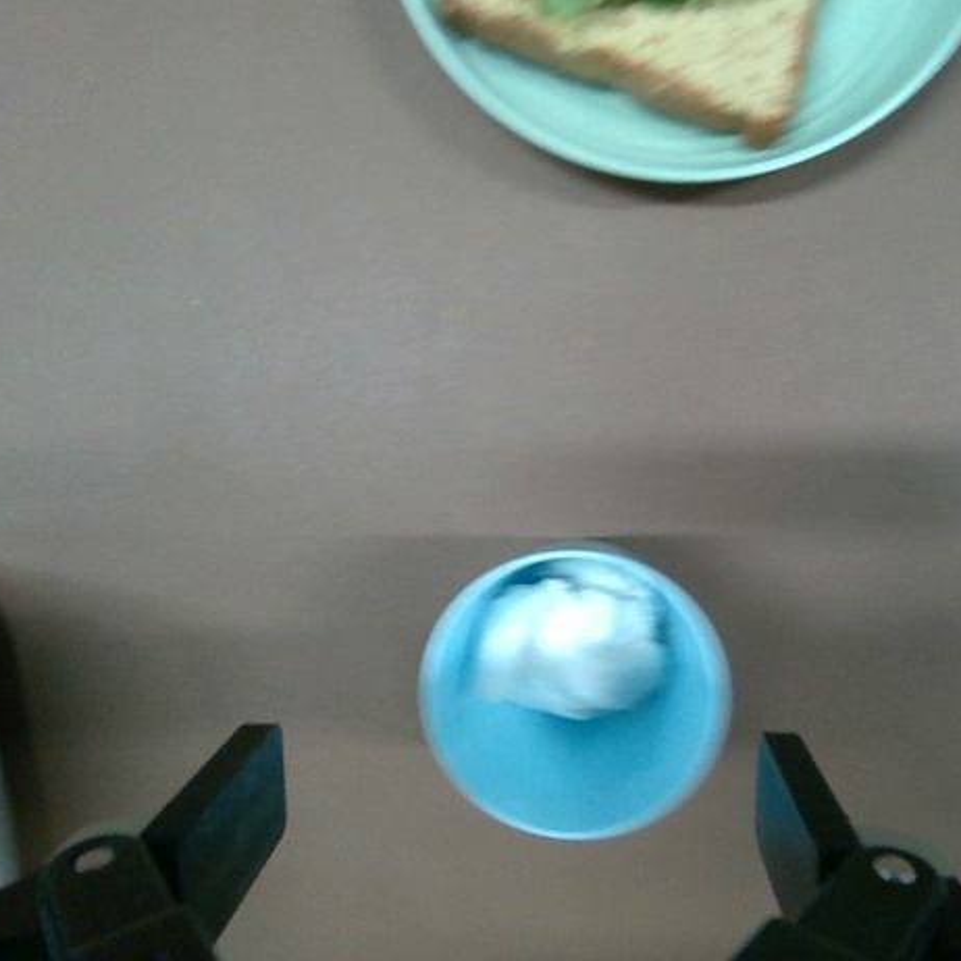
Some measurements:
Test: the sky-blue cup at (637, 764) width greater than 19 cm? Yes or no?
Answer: no
